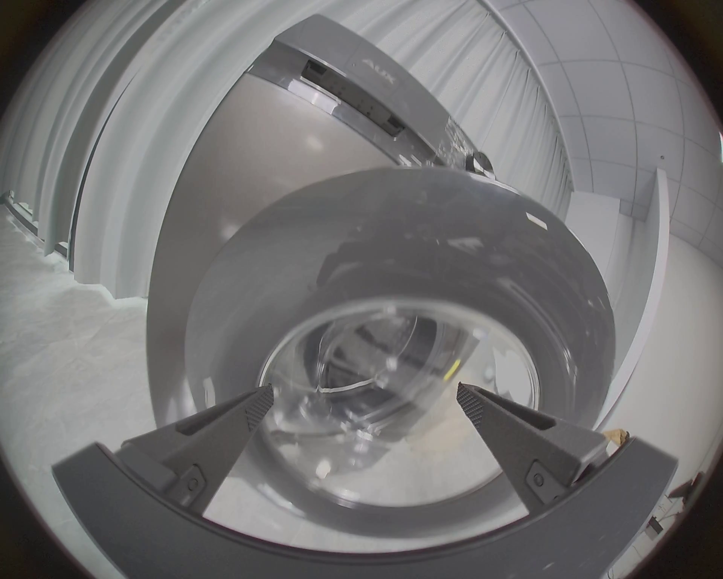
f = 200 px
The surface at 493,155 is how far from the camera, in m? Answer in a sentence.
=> Measured from the camera, the surface at 493,155 is 0.901 meters away.
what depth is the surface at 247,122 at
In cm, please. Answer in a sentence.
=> The distance between the lens and the surface at 247,122 is 12.8 centimeters.
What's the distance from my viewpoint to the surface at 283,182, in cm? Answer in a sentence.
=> Seen from the camera, the surface at 283,182 lies at a depth of 16.3 centimeters.
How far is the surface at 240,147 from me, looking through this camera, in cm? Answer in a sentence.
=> The surface at 240,147 has a depth from the camera of 13.6 centimeters.
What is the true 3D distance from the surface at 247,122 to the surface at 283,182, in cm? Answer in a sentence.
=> A straight line from the surface at 247,122 to the surface at 283,182 would be 6.9 centimeters long.
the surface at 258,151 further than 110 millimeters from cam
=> yes
